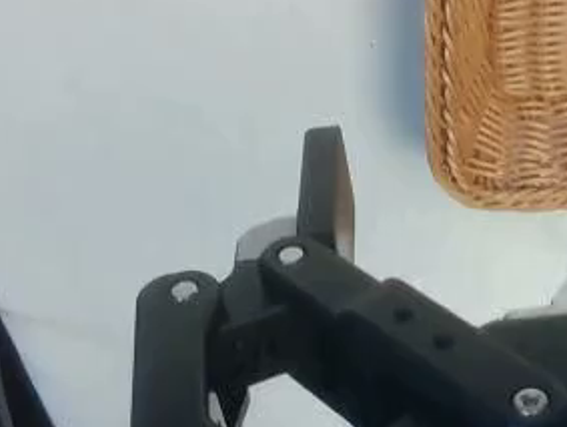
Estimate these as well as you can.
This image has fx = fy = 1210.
Question: The surface at (63,15) from the surface at (173,171), distance in cm?
Answer: That's roughly 10.8 centimeters.

Question: Please tell me the depth of the surface at (63,15) as seen from the camera. I need it in cm.
Answer: About 62.5 centimeters from the camera.

Question: Could you figure out which of the surface at (45,245) and the surface at (563,125) is farther away?
Answer: Probably the surface at (45,245).

Question: At what distance from the camera does the surface at (173,171) appear in cm?
Answer: 68.8 centimeters, roughly.

Question: Range to the surface at (421,103) in cm?
Answer: I'd say 63.9 centimeters.

